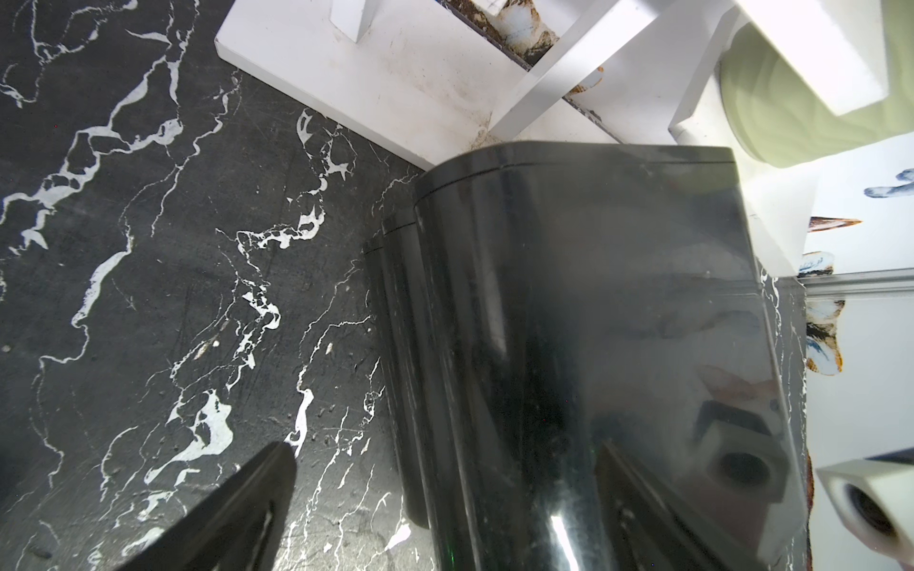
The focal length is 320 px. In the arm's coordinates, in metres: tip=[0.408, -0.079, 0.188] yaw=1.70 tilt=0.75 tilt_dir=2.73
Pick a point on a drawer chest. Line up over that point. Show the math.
Drawer chest: pixel (568, 320)
Spot straight below the gripper: (351, 380)
Error right in the picture ≈ 0.043 m
Error up in the picture ≈ 0.039 m
Picture right, in the arm's axes = (cos(yaw), sin(yaw)) = (cos(1.70), sin(1.70)) = (-0.129, 0.992)
Picture up, in the arm's axes = (-sin(yaw), cos(yaw)) = (-0.992, -0.129)
Move = error right * picture right + error up * picture up = 0.043 * (-0.129, 0.992) + 0.039 * (-0.992, -0.129) = (-0.044, 0.038) m
Target = tip + move = (0.408, -0.079) + (-0.044, 0.038) = (0.364, -0.041) m
Distance to move = sqrt((-0.044)^2 + 0.038^2) = 0.058 m
Already lined up (within 0.02 m)? 0.058 >= 0.02, so no
